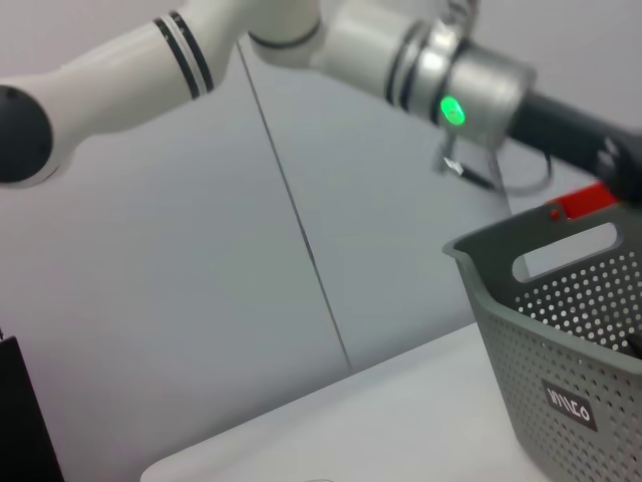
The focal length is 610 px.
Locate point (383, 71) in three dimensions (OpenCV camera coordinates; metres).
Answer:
(0.038, -0.116, 0.412)

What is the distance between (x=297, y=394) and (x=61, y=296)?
0.341m

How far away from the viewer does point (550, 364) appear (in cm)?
40.4

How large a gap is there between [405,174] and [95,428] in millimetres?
543

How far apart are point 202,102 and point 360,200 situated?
25.1cm

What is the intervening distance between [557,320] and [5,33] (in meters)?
0.704

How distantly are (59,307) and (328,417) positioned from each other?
37.0cm

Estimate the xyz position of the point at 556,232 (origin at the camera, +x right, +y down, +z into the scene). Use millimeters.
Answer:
(220, -10, 589)

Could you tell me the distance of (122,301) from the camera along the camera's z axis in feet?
2.624

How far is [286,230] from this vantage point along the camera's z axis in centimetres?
83.9

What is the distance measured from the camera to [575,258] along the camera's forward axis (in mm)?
885

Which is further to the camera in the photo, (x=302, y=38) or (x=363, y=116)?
(x=363, y=116)

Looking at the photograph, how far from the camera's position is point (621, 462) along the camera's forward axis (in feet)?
1.184

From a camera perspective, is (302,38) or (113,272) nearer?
(302,38)

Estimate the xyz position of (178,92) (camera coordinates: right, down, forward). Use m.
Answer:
(-0.104, -0.104, 0.425)

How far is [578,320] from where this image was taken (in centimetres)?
59.6

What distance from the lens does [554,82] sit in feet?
2.606

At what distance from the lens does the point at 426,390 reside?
2.349ft

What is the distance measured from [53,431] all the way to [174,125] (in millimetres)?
428

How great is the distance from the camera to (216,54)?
425 millimetres

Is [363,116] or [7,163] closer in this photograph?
[7,163]
